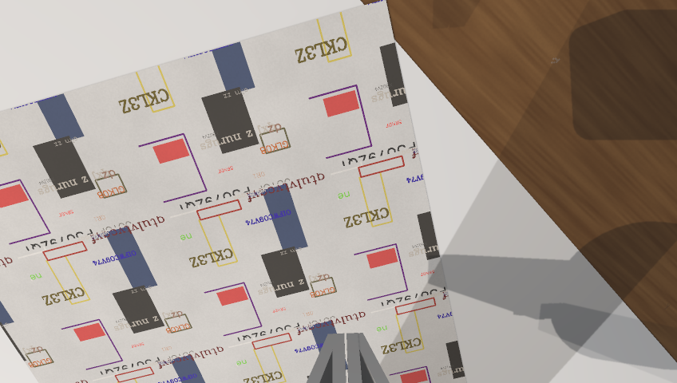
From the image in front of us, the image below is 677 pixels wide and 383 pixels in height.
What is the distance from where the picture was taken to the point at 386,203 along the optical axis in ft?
0.58

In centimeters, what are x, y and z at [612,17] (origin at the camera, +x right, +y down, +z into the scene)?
(10.5, -6.7, 15.6)

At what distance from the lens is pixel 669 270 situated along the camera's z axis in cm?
19.4

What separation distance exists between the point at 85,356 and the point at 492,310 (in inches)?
7.96

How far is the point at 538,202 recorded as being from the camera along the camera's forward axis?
181 millimetres

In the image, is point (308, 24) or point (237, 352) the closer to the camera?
point (308, 24)

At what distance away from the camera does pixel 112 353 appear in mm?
201

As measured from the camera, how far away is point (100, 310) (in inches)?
7.57

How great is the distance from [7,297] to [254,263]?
0.12 meters

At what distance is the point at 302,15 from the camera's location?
152 mm

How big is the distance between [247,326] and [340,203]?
7.8 cm

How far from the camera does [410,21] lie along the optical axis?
154mm

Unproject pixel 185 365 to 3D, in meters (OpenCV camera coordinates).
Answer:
(-0.077, 0.088, 0.204)

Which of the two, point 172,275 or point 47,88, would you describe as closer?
point 47,88

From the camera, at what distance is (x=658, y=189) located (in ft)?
0.59

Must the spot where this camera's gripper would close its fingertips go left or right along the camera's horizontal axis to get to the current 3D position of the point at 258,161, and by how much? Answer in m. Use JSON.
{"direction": "left", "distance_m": 0.036}

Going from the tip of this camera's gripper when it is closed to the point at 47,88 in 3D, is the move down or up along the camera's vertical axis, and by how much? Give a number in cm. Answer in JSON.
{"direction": "up", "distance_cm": 9.0}

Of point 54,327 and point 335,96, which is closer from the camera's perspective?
point 335,96

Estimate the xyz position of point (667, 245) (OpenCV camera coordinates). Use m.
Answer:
(0.154, 0.025, 0.190)

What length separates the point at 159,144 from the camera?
16.7cm

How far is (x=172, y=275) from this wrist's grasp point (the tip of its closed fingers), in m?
0.10

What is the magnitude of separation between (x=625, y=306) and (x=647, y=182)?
2.53 inches

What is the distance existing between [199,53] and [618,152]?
17.8 centimetres

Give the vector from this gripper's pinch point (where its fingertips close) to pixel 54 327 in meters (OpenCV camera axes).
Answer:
(-0.139, 0.016, 0.070)

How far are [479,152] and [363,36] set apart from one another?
68mm
